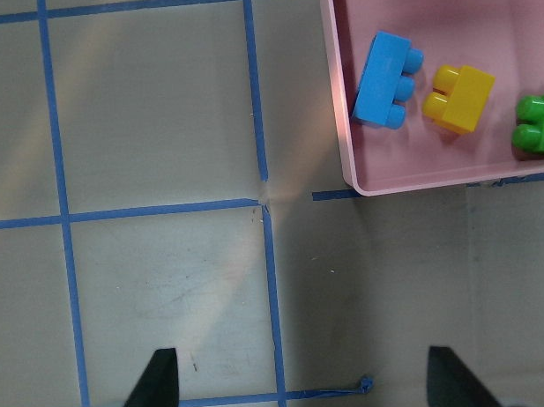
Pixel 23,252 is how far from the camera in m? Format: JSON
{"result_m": 0.490}
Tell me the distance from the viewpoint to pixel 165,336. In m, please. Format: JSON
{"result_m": 0.494}
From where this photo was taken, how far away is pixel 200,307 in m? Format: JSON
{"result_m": 0.492}
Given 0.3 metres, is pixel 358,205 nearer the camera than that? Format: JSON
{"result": false}
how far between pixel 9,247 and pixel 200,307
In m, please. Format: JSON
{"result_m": 0.240}
